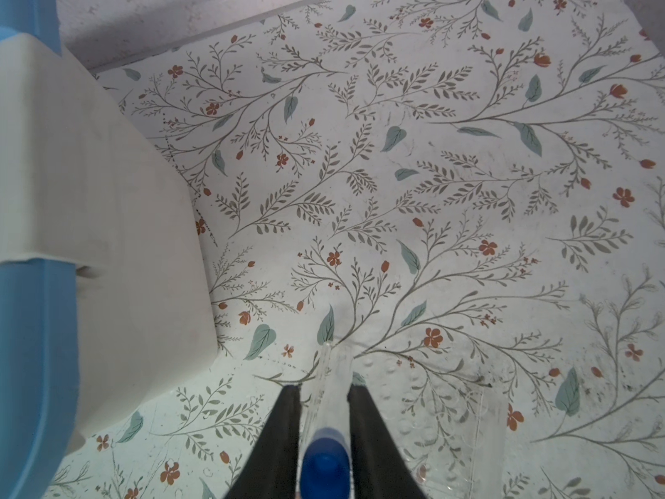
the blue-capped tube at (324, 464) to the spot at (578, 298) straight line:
26.5 cm
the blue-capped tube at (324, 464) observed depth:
7.6 cm
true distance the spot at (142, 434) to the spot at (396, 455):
27.2 cm
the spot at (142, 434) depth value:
24.1 cm
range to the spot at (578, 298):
24.0 cm
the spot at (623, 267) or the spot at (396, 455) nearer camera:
the spot at (396, 455)
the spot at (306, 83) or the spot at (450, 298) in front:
the spot at (450, 298)
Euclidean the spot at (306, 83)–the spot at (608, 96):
30.3 cm
